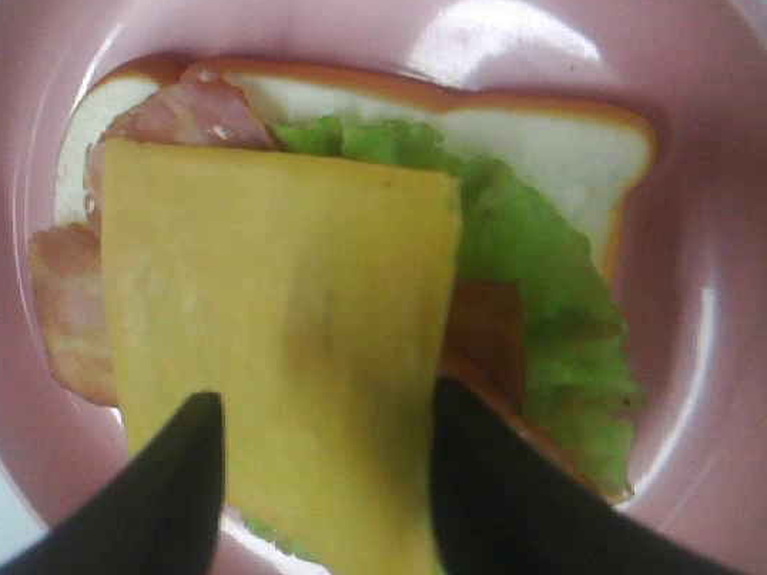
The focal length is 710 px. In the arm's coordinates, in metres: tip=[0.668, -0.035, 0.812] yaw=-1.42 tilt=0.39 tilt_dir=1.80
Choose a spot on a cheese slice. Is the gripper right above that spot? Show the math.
Cheese slice: pixel (277, 281)
Going straight down, the gripper lands at: (329, 407)
Gap right in the picture ≈ -0.016 m
Gap up in the picture ≈ 0.018 m
Picture right, in the arm's axes = (cos(yaw), sin(yaw)) = (cos(-1.42), sin(-1.42)) = (0.150, -0.989)
Picture up, in the arm's axes = (-sin(yaw), cos(yaw)) = (0.989, 0.150)
Move = gap right × picture right + gap up × picture up = -0.016 × (0.150, -0.989) + 0.018 × (0.989, 0.150) = (0.015, 0.019) m
Target = tip + move = (0.668, -0.035) + (0.015, 0.019) = (0.683, -0.016) m
Length of the move = √(0.015² + 0.019²) = 0.024 m
Lined up (within 0.02 m)? 0.024 ≥ 0.02, so no
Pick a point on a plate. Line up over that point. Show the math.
Plate: pixel (629, 22)
Going straight down, the gripper lands at: (329, 407)
Gap right in the picture ≈ 0.039 m
Gap up in the picture ≈ 0.064 m
Picture right, in the arm's axes = (cos(yaw), sin(yaw)) = (cos(-1.42), sin(-1.42)) = (0.150, -0.989)
Picture up, in the arm's axes = (-sin(yaw), cos(yaw)) = (0.989, 0.150)
Move = gap right × picture right + gap up × picture up = 0.039 × (0.150, -0.989) + 0.064 × (0.989, 0.150) = (0.069, -0.029) m
Target = tip + move = (0.668, -0.035) + (0.069, -0.029) = (0.737, -0.064) m
Length of the move = √(0.069² + (-0.029)²) = 0.075 m
Lined up already (within 0.02 m)? 0.075 ≥ 0.02, so no
